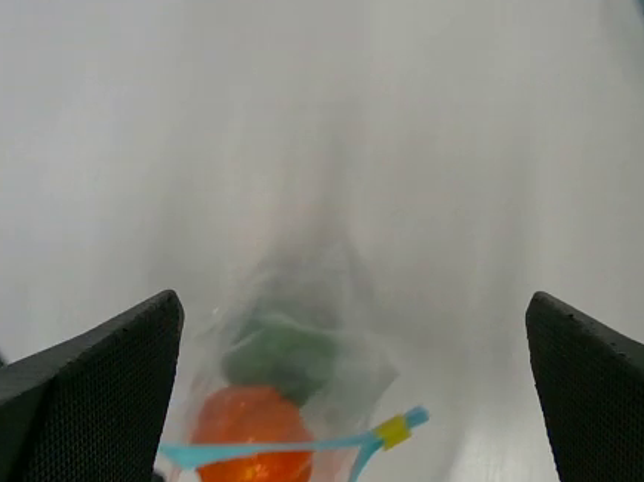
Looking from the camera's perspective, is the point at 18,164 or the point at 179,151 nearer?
the point at 179,151

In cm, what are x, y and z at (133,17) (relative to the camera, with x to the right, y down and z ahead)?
(-20.3, -24.3, 64.8)

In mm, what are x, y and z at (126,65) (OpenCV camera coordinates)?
(-207, -185, 631)

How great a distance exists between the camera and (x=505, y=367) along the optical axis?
39.6cm

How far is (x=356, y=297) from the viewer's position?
0.457 metres

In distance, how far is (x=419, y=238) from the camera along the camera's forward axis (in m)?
0.448

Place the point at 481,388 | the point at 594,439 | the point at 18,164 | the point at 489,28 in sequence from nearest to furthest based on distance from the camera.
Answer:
the point at 594,439
the point at 481,388
the point at 489,28
the point at 18,164

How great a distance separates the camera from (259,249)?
1.658 ft

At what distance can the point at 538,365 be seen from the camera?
0.142m

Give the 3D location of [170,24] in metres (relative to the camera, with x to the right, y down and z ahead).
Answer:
(-0.157, -0.225, 0.620)

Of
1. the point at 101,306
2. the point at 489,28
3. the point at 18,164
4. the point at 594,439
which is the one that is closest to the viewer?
the point at 594,439

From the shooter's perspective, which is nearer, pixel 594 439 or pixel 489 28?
pixel 594 439

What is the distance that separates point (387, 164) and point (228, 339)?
198mm

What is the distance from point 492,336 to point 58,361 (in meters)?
0.348

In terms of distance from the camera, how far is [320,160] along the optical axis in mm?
503

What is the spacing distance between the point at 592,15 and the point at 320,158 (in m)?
0.242

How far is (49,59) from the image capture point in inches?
27.13

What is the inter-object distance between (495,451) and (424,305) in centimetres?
11.5

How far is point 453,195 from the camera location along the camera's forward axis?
446 mm

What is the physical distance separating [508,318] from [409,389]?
0.089 metres

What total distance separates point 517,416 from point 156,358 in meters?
0.316

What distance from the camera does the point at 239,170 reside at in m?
0.536

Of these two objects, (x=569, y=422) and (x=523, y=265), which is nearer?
(x=569, y=422)
